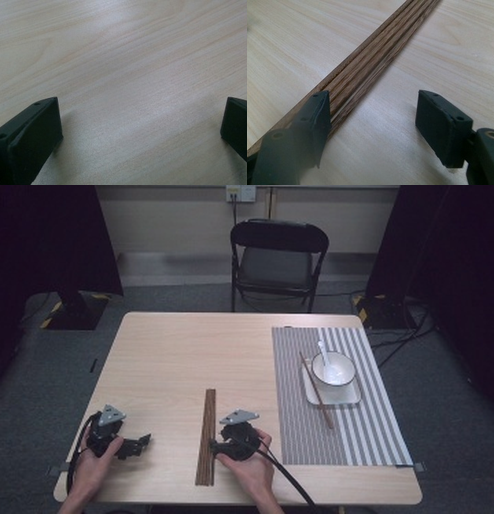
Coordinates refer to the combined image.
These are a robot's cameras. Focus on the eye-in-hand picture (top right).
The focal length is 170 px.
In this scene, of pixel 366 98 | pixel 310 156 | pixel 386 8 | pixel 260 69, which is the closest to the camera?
pixel 310 156

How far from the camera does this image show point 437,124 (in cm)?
7.6

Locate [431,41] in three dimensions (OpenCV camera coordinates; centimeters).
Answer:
(5.1, -4.3, 14.3)

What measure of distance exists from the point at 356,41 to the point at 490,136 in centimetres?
12.0

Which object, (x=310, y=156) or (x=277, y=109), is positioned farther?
(x=277, y=109)

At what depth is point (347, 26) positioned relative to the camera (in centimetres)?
16.0

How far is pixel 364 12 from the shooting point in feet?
0.55

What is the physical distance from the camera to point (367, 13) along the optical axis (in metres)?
0.17

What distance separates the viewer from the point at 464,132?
0.07 m

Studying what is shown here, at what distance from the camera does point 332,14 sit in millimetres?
170

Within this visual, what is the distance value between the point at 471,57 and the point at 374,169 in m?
0.11

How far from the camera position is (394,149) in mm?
104

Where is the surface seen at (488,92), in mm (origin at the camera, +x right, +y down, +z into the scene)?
(79, 0, 118)

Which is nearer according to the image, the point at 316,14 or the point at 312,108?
the point at 312,108

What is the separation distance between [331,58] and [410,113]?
0.08 m

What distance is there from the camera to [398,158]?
10.2cm

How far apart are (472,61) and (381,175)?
10.5 centimetres

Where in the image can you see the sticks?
(377, 46)
